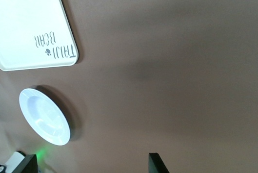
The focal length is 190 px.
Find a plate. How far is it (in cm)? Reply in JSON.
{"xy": [45, 116], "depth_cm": 65.5}
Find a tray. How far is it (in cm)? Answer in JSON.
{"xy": [17, 18], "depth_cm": 49.3}
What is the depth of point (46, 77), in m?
0.555
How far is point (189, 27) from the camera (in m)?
0.295
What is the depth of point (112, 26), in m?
0.363
